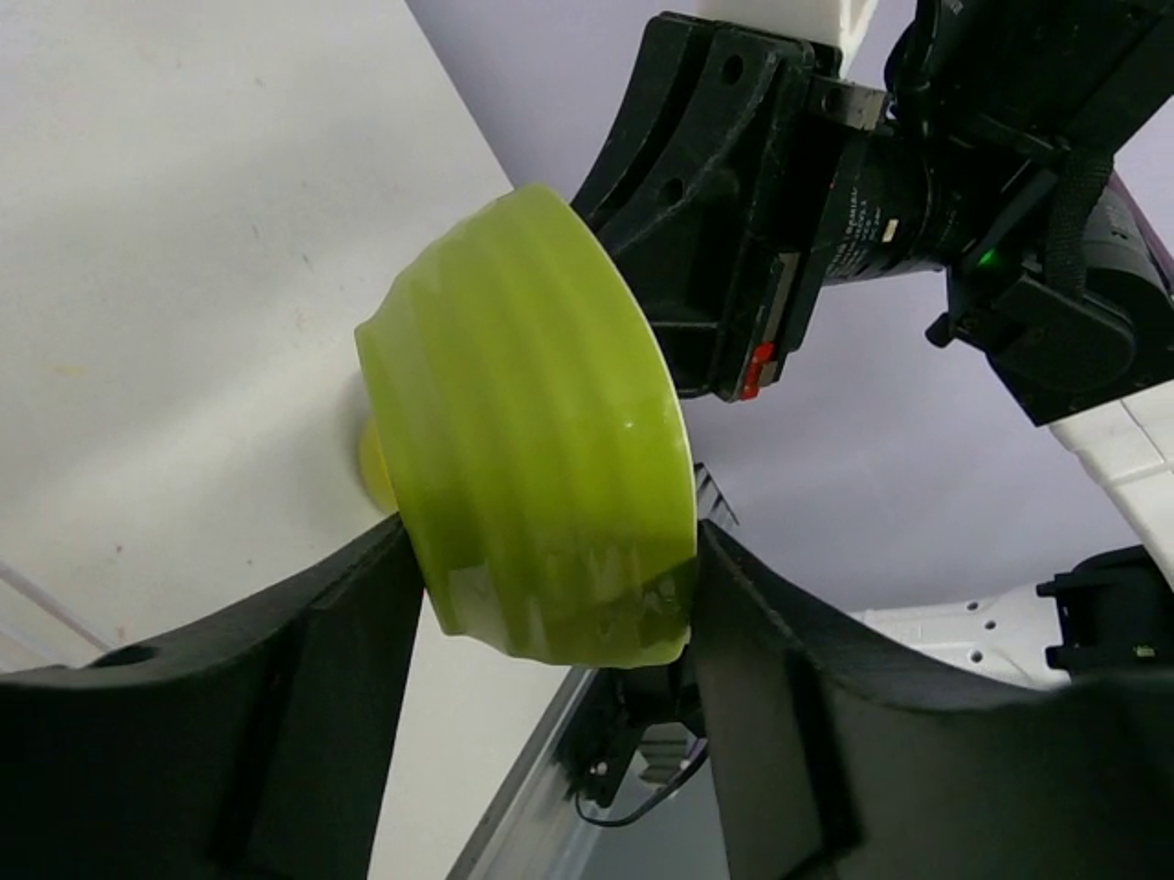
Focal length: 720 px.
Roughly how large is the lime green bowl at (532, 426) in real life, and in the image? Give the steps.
Real size ~ 9.2 cm
Edges: (461, 224), (608, 664)
Size in the image = sqrt((608 - 461)**2 + (664 - 224)**2) = 464 px
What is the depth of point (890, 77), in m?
0.235
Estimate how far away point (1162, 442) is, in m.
0.286
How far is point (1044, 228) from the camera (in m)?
0.236
